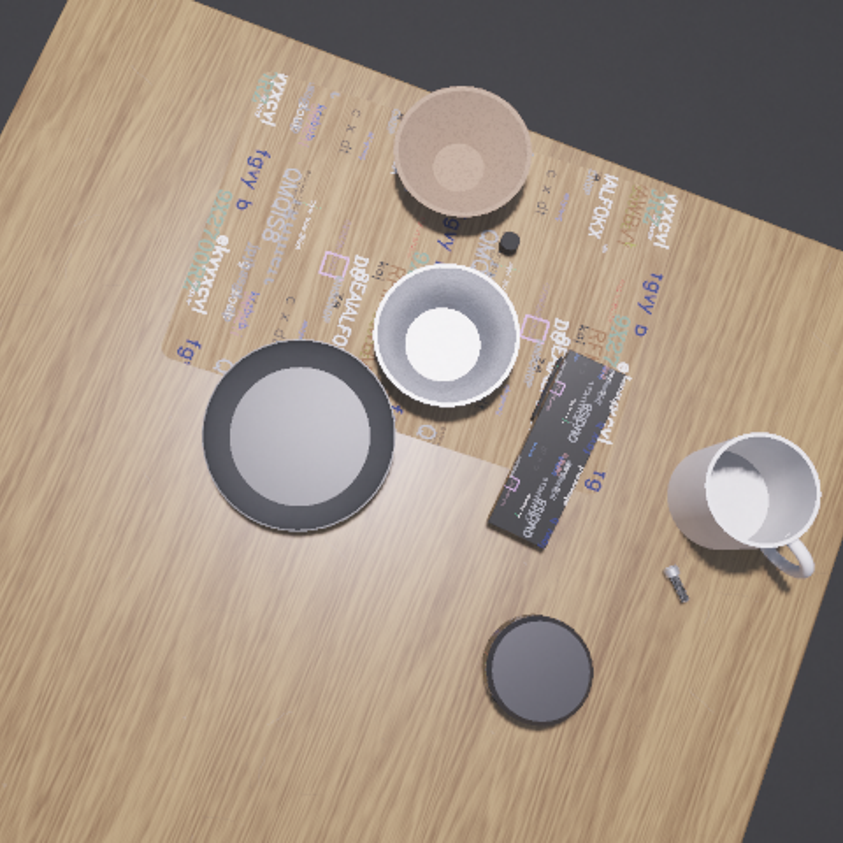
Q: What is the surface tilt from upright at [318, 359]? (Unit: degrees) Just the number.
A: 61
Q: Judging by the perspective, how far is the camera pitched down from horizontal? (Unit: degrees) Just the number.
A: 80
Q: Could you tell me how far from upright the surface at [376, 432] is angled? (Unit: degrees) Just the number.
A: 64
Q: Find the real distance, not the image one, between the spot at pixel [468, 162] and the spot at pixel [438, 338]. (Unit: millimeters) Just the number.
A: 162
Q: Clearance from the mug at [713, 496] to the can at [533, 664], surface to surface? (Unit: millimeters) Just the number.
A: 127
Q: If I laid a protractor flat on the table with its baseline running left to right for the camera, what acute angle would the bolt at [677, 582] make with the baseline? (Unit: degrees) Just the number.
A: 66
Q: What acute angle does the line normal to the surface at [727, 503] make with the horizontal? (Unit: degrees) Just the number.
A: 90
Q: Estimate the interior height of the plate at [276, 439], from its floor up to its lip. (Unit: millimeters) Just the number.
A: 14
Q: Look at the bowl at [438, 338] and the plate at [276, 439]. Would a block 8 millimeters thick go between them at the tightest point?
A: Yes
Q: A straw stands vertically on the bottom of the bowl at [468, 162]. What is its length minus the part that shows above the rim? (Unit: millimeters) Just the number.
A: 34
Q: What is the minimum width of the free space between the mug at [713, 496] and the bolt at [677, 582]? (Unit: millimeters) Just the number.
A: 26
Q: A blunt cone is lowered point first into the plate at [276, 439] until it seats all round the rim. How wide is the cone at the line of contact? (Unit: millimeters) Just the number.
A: 160
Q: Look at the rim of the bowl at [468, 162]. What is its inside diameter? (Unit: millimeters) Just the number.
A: 110
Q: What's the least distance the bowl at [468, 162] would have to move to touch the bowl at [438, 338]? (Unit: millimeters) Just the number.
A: 42
